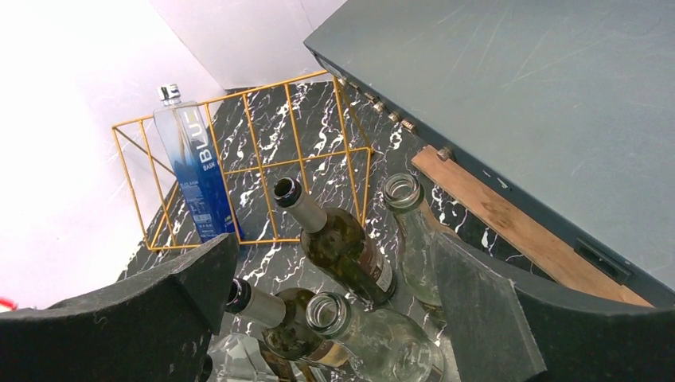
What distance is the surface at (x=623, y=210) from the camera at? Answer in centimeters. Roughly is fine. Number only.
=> 19
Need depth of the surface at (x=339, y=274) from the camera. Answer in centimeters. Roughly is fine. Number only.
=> 41
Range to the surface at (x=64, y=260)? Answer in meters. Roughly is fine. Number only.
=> 0.75
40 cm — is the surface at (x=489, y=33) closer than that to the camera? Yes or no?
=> Yes
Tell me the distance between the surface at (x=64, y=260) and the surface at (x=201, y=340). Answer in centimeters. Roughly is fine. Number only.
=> 85
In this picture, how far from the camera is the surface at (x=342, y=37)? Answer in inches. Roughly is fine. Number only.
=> 15
